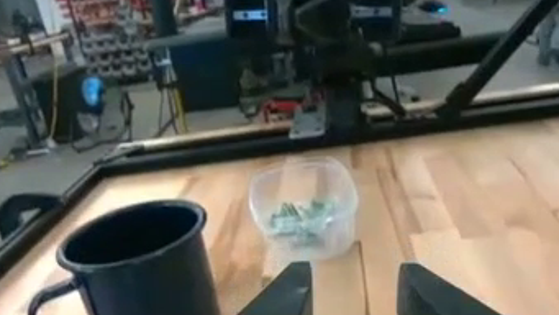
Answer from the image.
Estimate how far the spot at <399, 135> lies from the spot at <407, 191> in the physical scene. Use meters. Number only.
0.128
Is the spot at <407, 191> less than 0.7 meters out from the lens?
Yep
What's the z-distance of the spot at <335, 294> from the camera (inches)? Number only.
13.3
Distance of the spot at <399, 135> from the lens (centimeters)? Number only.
55.6
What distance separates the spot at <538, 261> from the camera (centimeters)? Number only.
32.7
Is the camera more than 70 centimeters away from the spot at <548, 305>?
Nope
